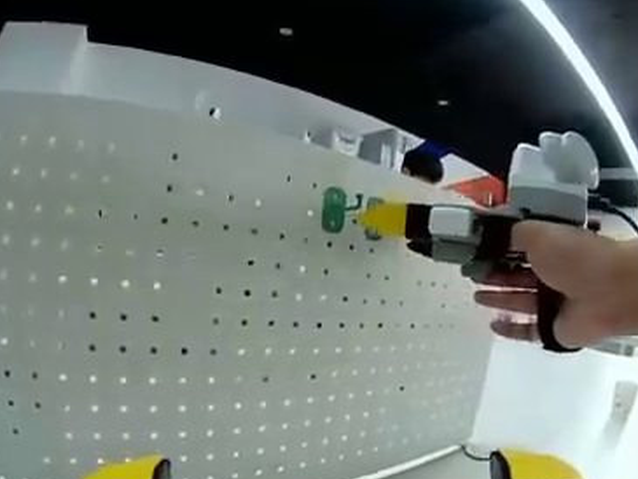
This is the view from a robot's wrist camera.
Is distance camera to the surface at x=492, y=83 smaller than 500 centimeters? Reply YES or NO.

YES

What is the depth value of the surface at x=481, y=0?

200.6 centimeters

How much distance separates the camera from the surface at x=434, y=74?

289.9 centimeters

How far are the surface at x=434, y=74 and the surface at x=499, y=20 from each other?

84.1 centimeters

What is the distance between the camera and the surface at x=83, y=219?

23.8 centimeters

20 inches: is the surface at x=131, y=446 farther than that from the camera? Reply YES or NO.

NO

